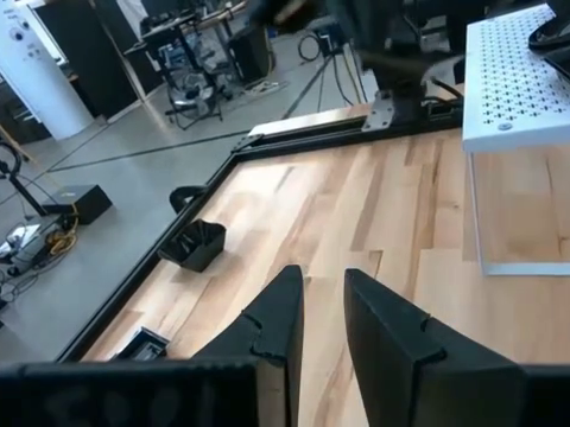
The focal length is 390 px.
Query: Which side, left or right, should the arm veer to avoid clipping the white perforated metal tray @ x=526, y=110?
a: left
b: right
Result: a
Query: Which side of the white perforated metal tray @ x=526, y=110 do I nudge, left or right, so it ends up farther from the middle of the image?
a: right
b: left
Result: b
